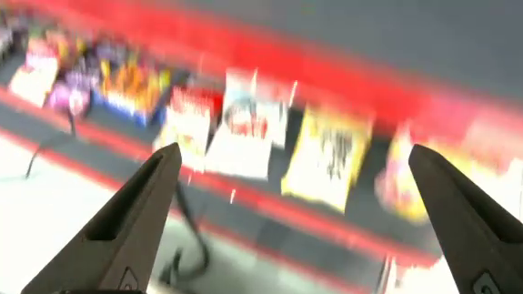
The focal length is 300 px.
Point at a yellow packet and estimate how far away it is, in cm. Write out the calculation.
Location: (321, 176)
Opposite edges: (294, 150), (358, 171)
Apparent size = sqrt((358 - 294)^2 + (171 - 150)^2) = 67 px
Real size ≈ 14.1 cm
Distance from the camera = focal length * real size / apparent size = 300 * 14.1 / 67 = 63.1 cm
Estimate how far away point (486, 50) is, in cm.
22.3
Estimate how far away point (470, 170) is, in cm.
46.9
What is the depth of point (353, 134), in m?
0.626
